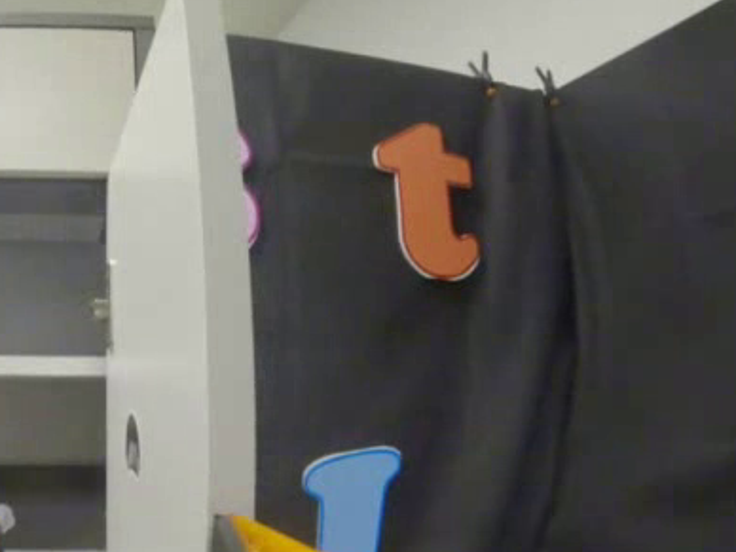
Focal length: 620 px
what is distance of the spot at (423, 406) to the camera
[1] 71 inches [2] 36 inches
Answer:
[2]
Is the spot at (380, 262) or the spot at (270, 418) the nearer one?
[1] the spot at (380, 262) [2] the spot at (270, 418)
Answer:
[2]
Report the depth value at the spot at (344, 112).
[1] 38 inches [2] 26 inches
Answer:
[1]
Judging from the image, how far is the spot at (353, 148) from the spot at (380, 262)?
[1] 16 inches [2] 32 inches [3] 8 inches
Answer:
[3]
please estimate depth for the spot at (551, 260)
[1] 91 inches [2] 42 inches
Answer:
[2]
